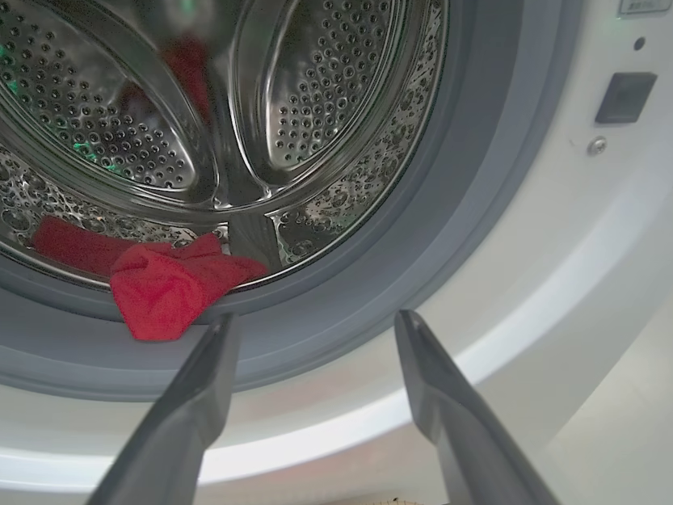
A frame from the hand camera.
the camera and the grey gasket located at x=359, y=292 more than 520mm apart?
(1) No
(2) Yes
(1)
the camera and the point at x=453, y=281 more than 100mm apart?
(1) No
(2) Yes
(2)
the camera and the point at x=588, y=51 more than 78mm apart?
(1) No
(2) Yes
(2)
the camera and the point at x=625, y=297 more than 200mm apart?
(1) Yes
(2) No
(1)
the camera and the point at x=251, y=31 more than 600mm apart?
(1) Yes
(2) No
(2)
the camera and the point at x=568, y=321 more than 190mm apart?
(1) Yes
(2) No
(1)
